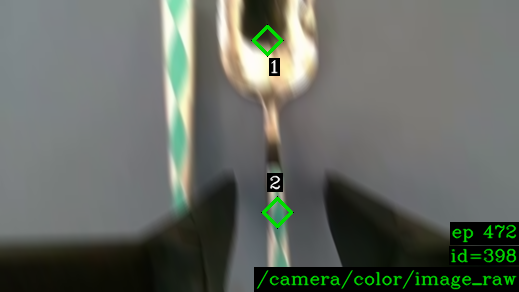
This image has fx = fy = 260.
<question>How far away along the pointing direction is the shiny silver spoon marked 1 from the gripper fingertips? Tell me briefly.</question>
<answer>0.016 m along the approach axis.</answer>
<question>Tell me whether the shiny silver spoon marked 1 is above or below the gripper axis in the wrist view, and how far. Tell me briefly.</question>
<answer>Looks like 0.058 m up.</answer>
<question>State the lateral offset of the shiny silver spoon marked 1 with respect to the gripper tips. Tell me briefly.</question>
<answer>0.007 m to the left, approximately.</answer>
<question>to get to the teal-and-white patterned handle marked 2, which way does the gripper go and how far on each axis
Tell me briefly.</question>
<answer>Should be 0.003 m to the left, 0.010 m down and 0.001 m back.</answer>
